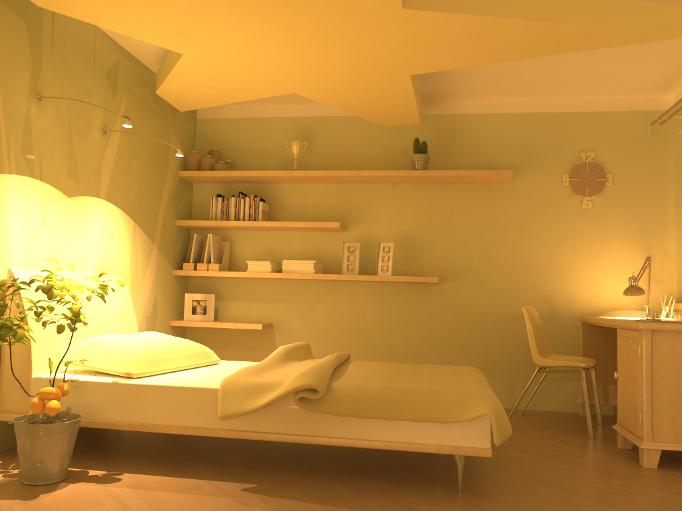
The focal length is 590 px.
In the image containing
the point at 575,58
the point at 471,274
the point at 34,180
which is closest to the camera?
the point at 34,180

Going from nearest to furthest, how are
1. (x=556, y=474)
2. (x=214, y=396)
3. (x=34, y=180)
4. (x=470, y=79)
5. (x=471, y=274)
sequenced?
1. (x=214, y=396)
2. (x=556, y=474)
3. (x=34, y=180)
4. (x=470, y=79)
5. (x=471, y=274)

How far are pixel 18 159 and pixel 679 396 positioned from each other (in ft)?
11.6

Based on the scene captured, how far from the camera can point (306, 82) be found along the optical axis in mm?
3734

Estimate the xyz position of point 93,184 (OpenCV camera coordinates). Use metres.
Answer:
(-1.51, -0.43, 3.59)

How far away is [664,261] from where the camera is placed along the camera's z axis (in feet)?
14.4

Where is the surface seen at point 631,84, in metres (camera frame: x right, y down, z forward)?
(2.09, -1.23, 4.26)

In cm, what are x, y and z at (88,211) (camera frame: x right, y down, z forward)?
(-152, -27, 354)

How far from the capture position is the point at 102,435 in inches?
128

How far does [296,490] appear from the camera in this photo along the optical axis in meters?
2.43

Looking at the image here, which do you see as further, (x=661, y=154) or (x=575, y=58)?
(x=661, y=154)

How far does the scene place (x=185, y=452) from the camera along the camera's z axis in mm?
2968

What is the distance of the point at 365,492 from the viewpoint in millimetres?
2439

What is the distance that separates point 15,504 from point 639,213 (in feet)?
14.1

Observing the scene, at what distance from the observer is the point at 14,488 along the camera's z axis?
7.72ft

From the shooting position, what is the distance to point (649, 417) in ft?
9.76

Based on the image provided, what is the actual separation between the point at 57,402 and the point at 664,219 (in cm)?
419

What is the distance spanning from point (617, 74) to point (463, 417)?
2.91 meters

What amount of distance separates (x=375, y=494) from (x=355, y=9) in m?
2.17

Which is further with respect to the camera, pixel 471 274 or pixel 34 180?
pixel 471 274

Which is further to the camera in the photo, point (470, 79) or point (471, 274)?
point (471, 274)

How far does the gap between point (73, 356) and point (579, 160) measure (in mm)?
3763

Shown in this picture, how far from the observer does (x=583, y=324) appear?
430cm
